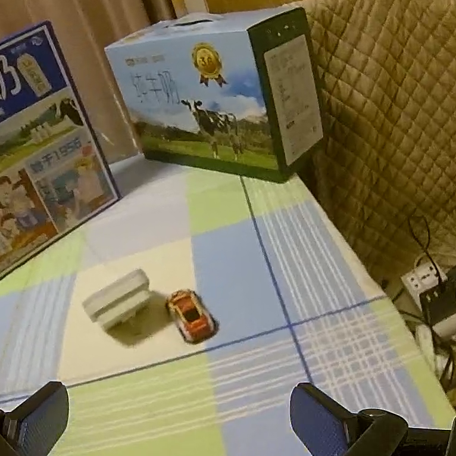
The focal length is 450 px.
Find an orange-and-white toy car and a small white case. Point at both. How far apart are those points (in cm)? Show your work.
Orange-and-white toy car: at (191, 315), depth ≈ 39.8 cm
Small white case: at (118, 306), depth ≈ 39.5 cm
Gap across the image ≈ 6.6 cm
Depth gap = 39.8 − 39.5 = 0.3 cm
Distance = √(gap across the image² + depth gap²) = √(6.6² + 0.3²) = 6.6 cm
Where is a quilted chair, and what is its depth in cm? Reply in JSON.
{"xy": [401, 110], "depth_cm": 65.4}
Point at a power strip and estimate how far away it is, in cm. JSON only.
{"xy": [455, 324], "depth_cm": 61.1}
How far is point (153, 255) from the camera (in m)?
0.514
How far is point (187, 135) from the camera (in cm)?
61.0
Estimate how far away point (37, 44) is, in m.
0.475
